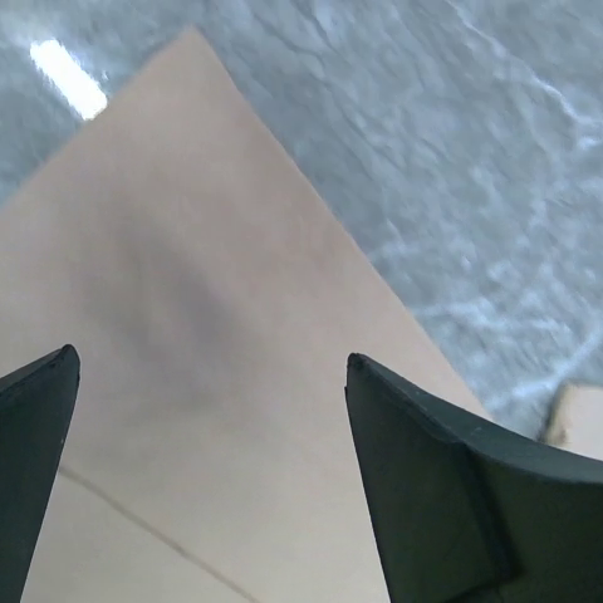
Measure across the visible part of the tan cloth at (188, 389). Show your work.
True size ≈ 23.2 cm
Edges: (55, 491), (363, 258)
Size in pixels = √((363 - 55)² + (491 - 258)²) = 386 px
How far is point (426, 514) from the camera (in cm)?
8.8
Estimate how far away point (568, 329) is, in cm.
37.9
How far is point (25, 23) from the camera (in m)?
0.220
